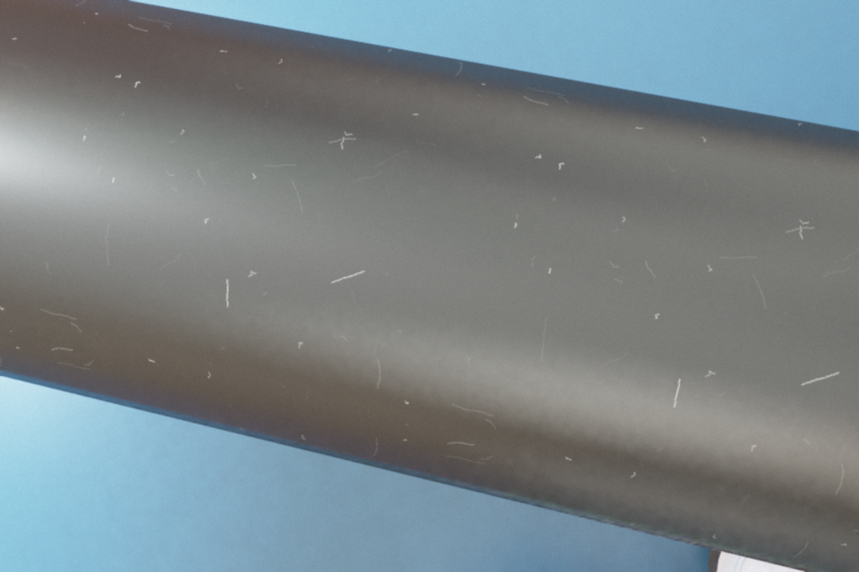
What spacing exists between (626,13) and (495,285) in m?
0.356

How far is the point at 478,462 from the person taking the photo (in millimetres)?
135

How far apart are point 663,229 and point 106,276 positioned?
73mm

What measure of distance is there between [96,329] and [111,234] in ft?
0.048

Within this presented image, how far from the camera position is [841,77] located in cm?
44.4

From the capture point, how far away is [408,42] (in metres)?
0.448

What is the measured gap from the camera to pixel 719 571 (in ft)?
1.361

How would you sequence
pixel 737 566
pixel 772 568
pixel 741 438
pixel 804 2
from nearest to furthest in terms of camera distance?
pixel 741 438 → pixel 772 568 → pixel 737 566 → pixel 804 2

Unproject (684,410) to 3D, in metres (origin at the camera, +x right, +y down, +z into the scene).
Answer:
(0.031, 0.015, 0.121)

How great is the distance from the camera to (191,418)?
0.152 m

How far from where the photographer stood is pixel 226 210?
0.128 metres

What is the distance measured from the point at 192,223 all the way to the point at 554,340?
0.161 ft

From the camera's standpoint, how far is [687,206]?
0.403 ft

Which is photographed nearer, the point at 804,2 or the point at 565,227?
the point at 565,227

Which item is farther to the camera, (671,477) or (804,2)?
(804,2)

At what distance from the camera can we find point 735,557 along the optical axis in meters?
0.400

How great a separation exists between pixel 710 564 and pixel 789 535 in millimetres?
322

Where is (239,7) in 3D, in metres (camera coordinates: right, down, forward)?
(-0.087, -0.127, 0.449)

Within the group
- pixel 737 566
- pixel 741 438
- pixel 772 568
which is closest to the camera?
pixel 741 438

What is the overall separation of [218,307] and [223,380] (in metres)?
0.012

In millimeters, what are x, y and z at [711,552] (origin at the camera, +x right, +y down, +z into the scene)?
(123, 117, 430)

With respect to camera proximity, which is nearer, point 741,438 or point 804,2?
point 741,438

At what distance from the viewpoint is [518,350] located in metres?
0.123
